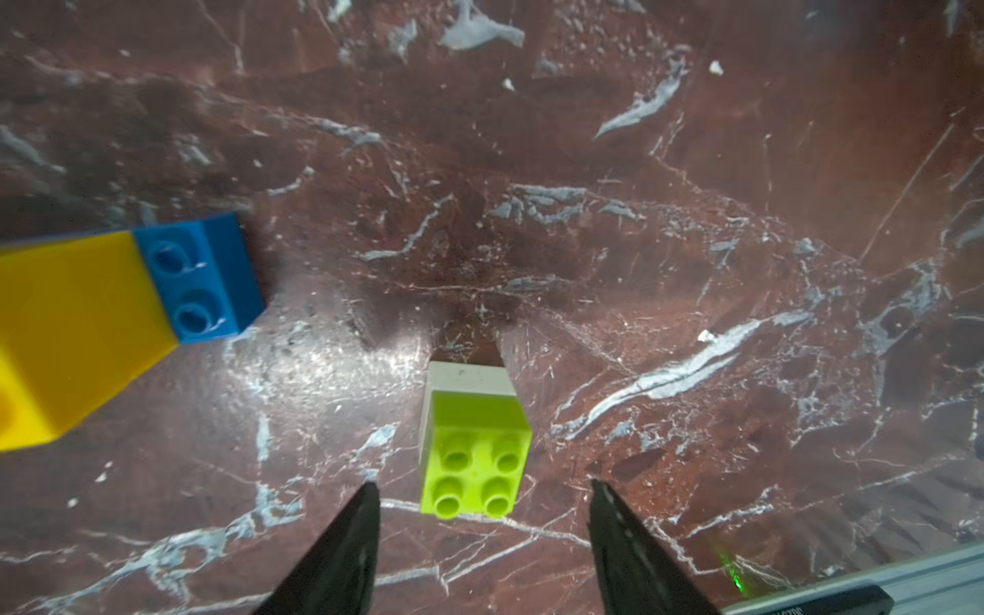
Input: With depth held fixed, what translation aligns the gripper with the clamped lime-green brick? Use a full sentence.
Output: The end effector points straight at the clamped lime-green brick after shifting 0.3 centimeters left and 0.8 centimeters up.
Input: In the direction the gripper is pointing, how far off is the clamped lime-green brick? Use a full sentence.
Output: Ignoring sideways offset, the clamped lime-green brick is ahead of the fingertips along the gripper's pointing direction by 1.6 centimeters.
